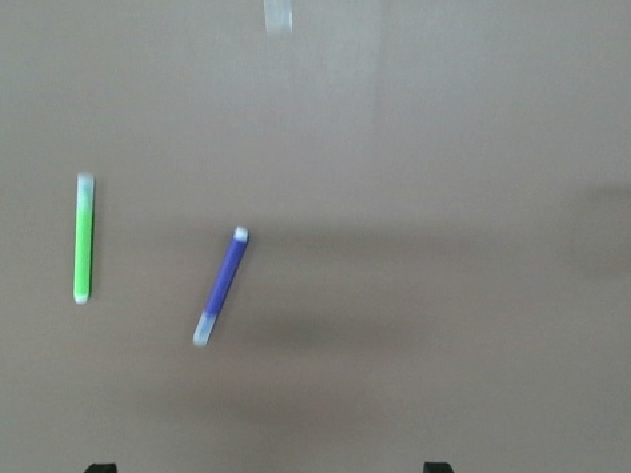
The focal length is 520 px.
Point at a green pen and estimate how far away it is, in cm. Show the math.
Location: (84, 180)
Endpoints: (81, 304), (86, 173)
Span in pixels = √((86 − 81)² + (304 − 173)²) = 131 px
Actual span ≈ 13.9 cm
Distance = focal length × actual span / span in pixels = 520 × 13.9 / 131 = 55.2 cm
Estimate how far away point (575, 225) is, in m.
0.499
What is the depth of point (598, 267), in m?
0.510
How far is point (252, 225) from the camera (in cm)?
51.8
